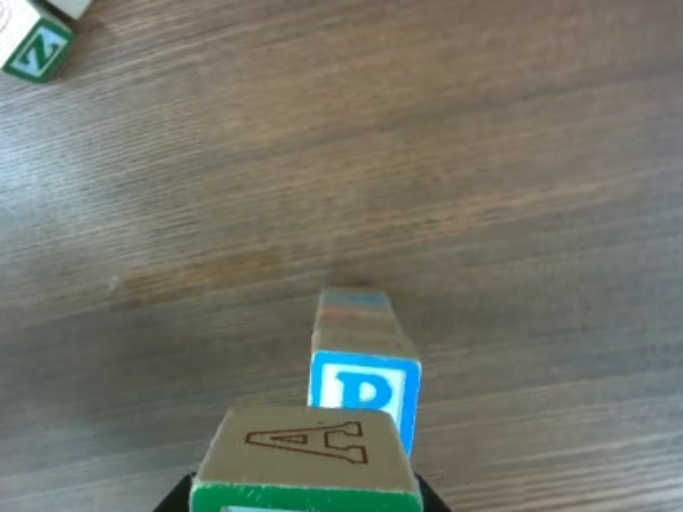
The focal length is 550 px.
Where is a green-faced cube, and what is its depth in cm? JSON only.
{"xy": [303, 492], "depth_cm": 7.2}
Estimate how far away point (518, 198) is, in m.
0.25
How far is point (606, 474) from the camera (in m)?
0.27
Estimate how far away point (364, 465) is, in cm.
7.8
